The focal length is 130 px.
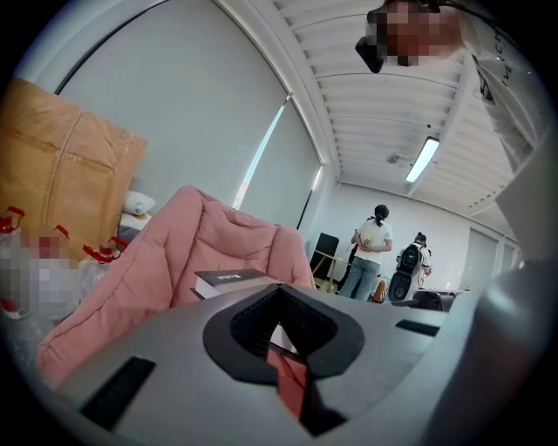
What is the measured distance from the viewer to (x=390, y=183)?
268.8cm

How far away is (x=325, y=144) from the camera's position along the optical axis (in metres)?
2.17

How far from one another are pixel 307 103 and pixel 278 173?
113.0 cm

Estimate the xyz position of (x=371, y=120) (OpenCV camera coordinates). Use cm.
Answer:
(146.5, -157.4, 148.5)

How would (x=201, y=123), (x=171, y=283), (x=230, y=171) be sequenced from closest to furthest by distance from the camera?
1. (x=171, y=283)
2. (x=201, y=123)
3. (x=230, y=171)

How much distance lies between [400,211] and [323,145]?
2.54 metres

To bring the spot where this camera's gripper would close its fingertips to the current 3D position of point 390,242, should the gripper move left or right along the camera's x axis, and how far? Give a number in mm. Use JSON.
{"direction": "right", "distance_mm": 1320}

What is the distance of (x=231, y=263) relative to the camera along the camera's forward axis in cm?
50.6

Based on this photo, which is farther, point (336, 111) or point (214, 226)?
point (336, 111)

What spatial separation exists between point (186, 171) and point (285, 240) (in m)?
0.85

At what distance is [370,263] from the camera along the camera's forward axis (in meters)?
1.40

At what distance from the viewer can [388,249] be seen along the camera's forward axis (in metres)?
1.27

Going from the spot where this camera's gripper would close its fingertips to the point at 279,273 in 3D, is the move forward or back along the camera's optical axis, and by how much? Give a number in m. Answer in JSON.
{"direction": "forward", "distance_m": 0.409}

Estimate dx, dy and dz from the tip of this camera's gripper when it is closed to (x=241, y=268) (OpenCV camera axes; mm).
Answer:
(-155, 142, 406)

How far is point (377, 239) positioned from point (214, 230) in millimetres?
1672

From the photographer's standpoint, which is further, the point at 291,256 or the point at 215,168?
the point at 215,168

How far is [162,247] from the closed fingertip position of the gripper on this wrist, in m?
0.39

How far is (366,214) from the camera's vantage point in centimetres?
293.2

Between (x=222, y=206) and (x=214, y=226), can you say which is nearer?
(x=214, y=226)

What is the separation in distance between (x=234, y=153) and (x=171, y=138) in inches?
21.14

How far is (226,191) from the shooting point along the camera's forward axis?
113.3 centimetres

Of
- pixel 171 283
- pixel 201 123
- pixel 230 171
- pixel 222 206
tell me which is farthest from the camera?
pixel 230 171

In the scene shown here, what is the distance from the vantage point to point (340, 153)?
8.618 ft

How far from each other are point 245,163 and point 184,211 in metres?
0.95

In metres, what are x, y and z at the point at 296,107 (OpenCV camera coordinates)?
(0.274, -1.624, 1.517)

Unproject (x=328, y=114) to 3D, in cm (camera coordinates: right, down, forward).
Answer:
(83.9, -178.0, 175.0)

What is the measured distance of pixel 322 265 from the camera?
2.33 meters
